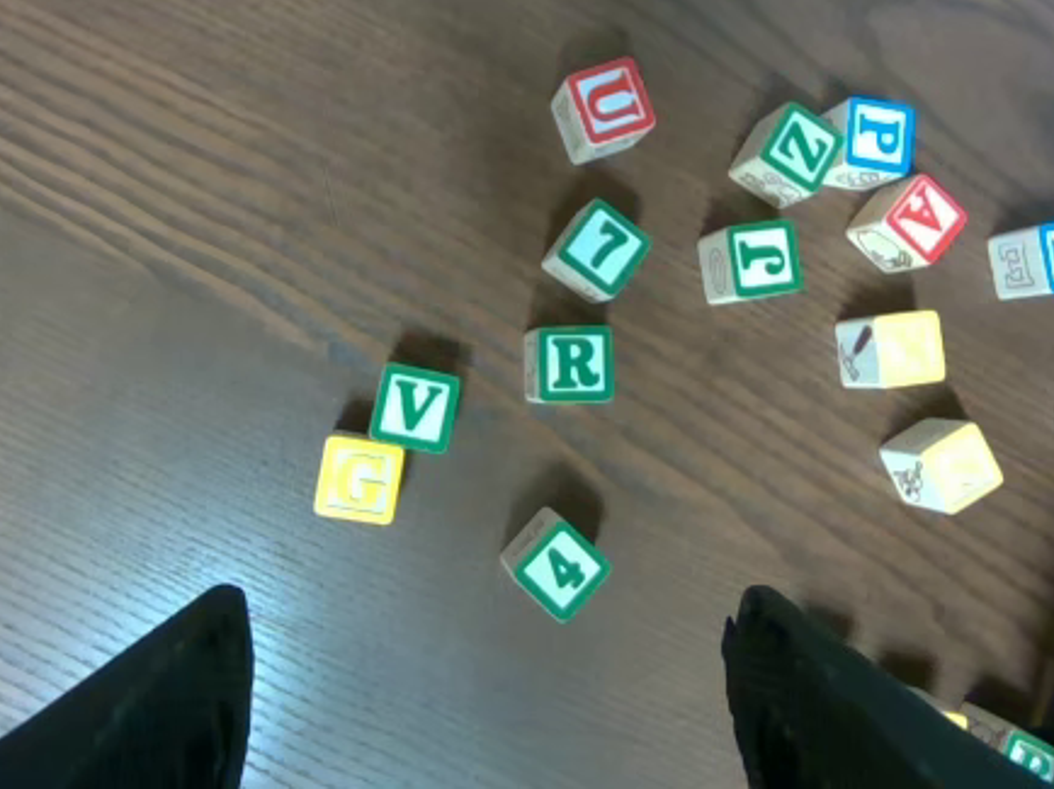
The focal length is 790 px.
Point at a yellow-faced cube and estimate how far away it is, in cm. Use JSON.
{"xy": [358, 481], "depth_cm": 30.0}
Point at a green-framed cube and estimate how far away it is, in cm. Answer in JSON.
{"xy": [421, 392], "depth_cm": 30.5}
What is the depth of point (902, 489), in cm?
35.6
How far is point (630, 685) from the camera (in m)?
0.343
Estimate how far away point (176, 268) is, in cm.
32.3
